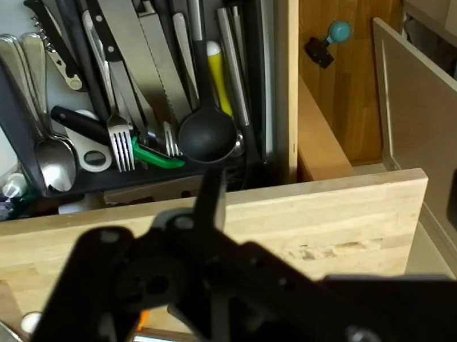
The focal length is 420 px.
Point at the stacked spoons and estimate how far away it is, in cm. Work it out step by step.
Location: (56, 162)
Edge pixels: (16, 37), (71, 187)
Size in the image = sqrt((71 - 16)^2 + (187 - 37)^2) = 160 px
Physical size: about 21.7 cm
Depth = focal length * physical size / size in the image = 420 * 21.7 / 160 = 57.0 cm
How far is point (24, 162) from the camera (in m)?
0.57
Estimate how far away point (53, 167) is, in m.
0.59
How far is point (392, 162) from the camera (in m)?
1.55
